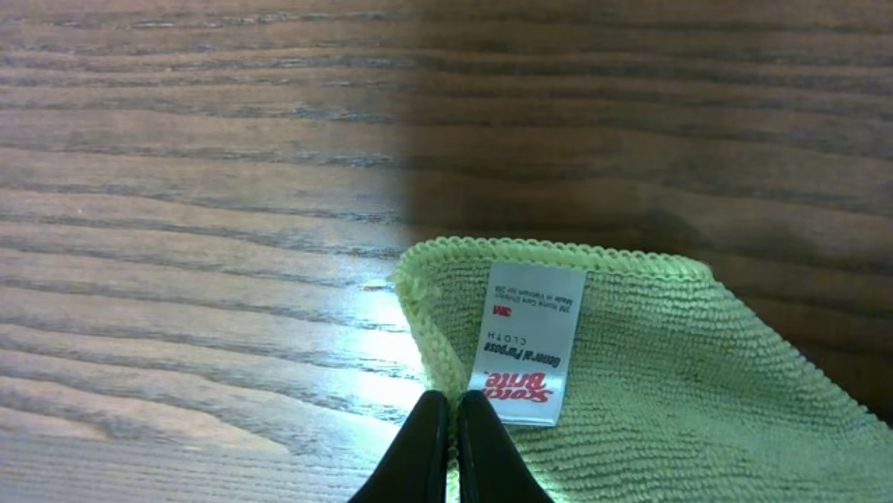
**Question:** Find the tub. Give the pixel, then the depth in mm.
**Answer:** I'd need a view that shows the tub, and this one doesn't.

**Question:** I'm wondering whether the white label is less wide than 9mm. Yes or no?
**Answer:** no

